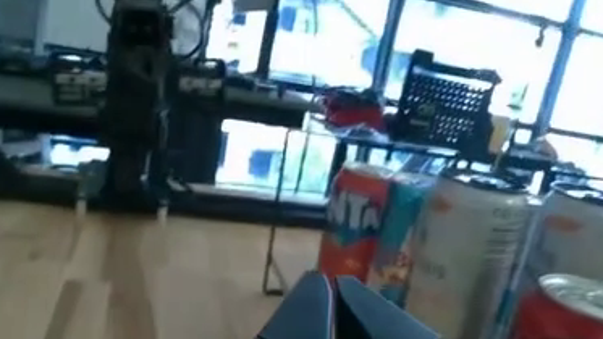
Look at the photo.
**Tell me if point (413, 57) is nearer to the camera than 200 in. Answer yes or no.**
Yes.

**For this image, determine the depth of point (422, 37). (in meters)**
It's 4.140 m away.

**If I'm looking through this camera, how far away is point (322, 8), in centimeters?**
Approximately 381.3 cm.

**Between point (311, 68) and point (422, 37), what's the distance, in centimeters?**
That's roughly 98.5 cm.

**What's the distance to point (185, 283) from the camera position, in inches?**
Somewhere near 21.7 in.

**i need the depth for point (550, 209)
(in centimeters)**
Approximately 33.7 cm.

